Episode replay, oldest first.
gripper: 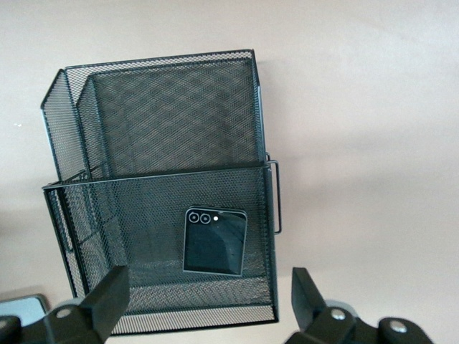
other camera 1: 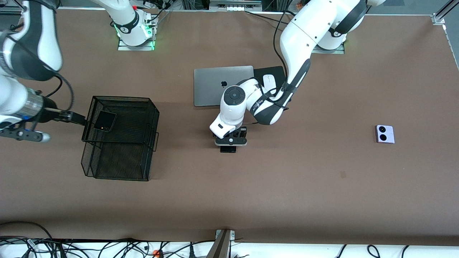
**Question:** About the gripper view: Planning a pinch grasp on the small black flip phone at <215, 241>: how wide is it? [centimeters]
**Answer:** 7.1 centimeters.

